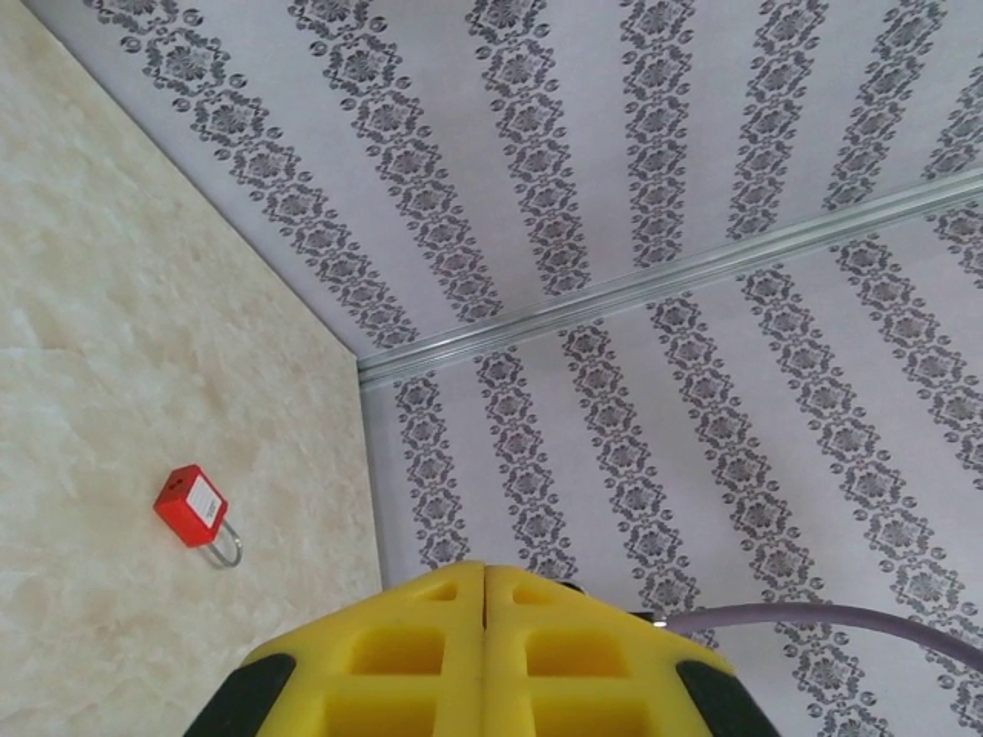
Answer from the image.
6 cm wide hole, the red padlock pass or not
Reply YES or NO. YES
